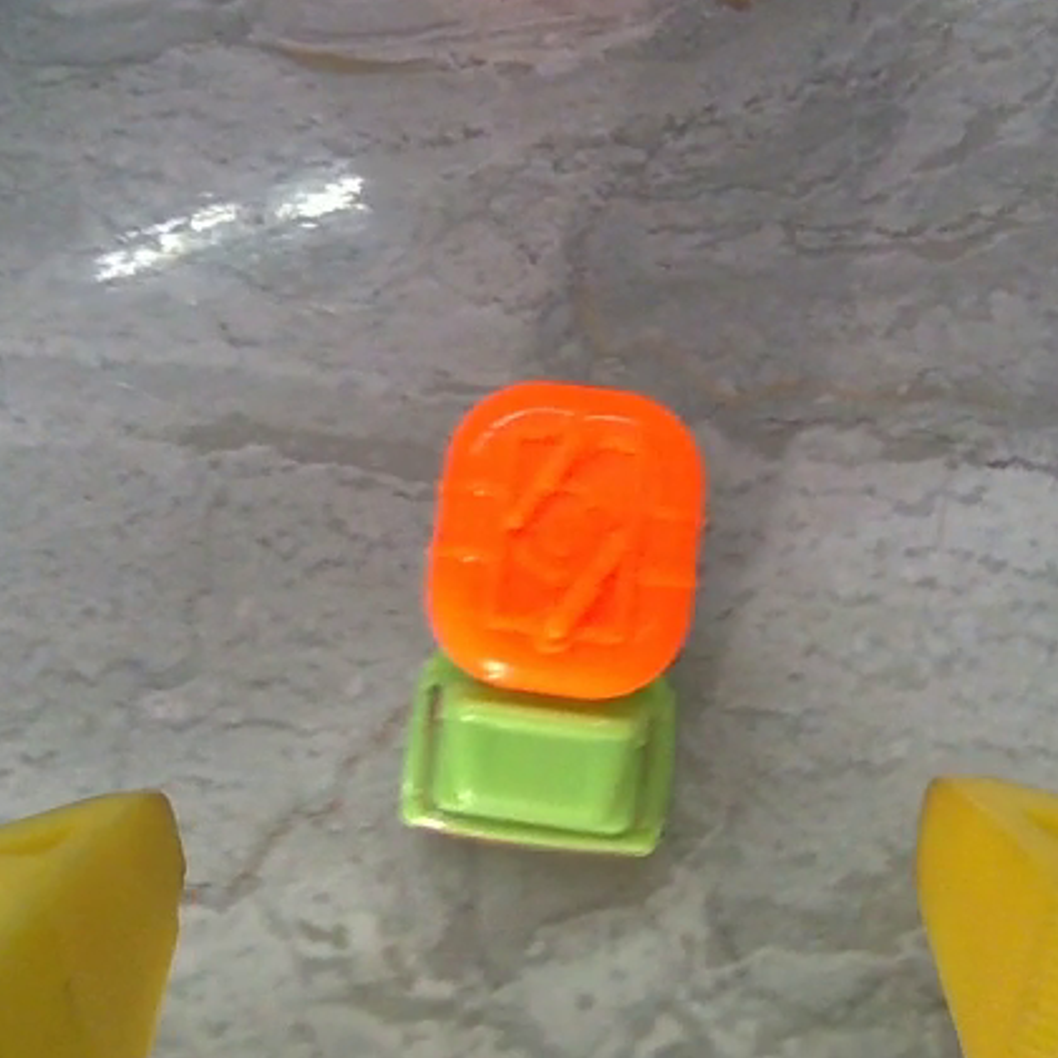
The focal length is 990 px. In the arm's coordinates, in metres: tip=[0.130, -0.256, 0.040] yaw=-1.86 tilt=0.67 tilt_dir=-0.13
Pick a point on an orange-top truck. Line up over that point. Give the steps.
Orange-top truck: at (563, 545)
Where the gripper would land: (542, 836)
Error right in the image ≈ 0.004 m
Error up in the image ≈ 0.026 m
Image right, in the arm's axes = (cos(yaw), sin(yaw)) = (cos(-1.86), sin(-1.86)) = (-0.285, -0.958)
Image up, in the arm's axes = (-sin(yaw), cos(yaw)) = (0.958, -0.285)
Move = error right · image right + error up · image up = 0.004 · (-0.285, -0.958) + 0.026 · (0.958, -0.285) = (0.024, -0.011) m
Goal = tip + move = (0.130, -0.256) + (0.024, -0.011) = (0.154, -0.267) m
Length of the move = √(0.024² + (-0.011)²) = 0.026 m
Lined up before the move (within 0.02 m)? 0.026 ≥ 0.02, so no
